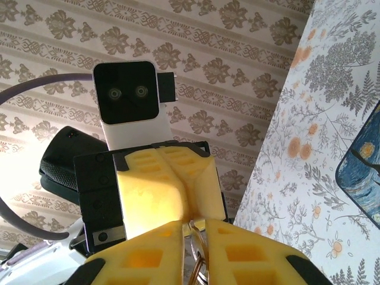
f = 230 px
> Assess if point column 355, row 156 is at a larger distance from the camera than point column 222, row 84.
No.
> distance point column 156, row 183 and point column 138, row 90
(in meters) No need to be exact.
0.09
> Could you tell me how far apart point column 150, row 111 and point column 185, row 151 really are? (in meters) No need to be exact.
0.05
> Need the closer of point column 156, row 183 and point column 138, row 90 to the camera.
point column 156, row 183
> Tell me the distance from the viewpoint to point column 150, row 111. (in meters) No need to be exact.
0.17
> Along the viewing direction, how far away is point column 214, row 171? (in meters) No need to be exact.
0.11
> Report the depth value at point column 185, row 151. (in meters) No need to be exact.
0.14
